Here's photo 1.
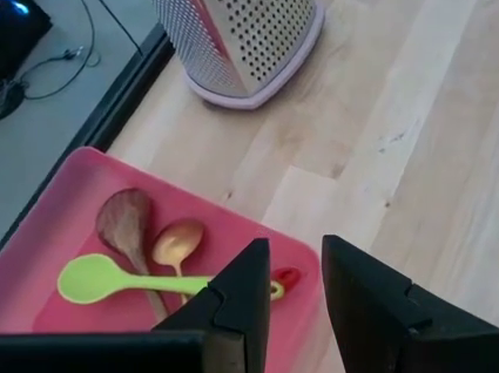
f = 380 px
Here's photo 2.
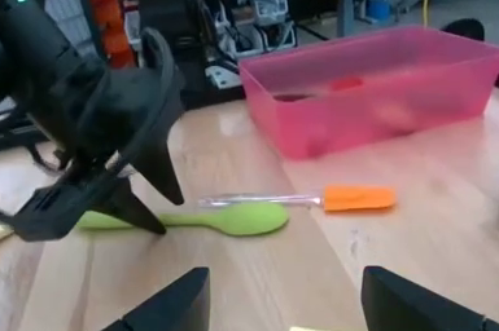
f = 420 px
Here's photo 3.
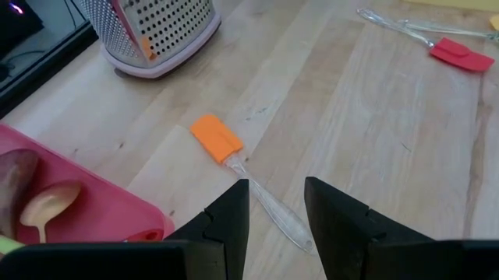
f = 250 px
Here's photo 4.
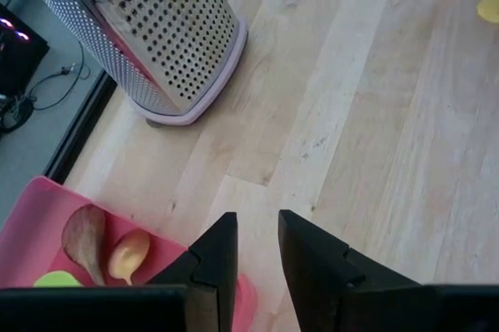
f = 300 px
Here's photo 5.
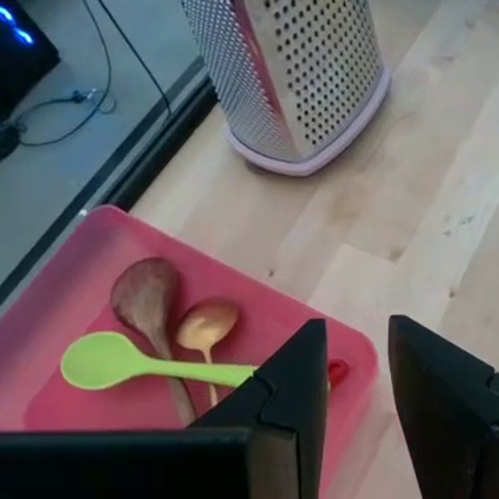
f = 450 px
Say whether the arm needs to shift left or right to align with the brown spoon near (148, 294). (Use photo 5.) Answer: left
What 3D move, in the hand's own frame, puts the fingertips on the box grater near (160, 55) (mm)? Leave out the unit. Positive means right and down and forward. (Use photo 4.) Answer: [-70, -60, 187]
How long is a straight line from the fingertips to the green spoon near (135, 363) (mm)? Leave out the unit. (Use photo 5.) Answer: 269
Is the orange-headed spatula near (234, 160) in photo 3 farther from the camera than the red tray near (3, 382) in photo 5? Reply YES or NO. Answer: NO
